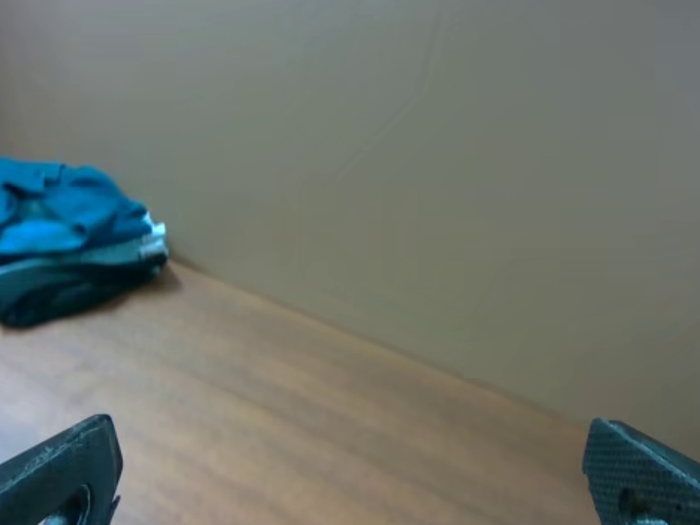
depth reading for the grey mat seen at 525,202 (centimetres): not in view
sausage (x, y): sausage not visible
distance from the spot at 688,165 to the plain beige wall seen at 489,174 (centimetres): 20.3
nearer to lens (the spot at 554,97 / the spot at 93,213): spot at 554,97
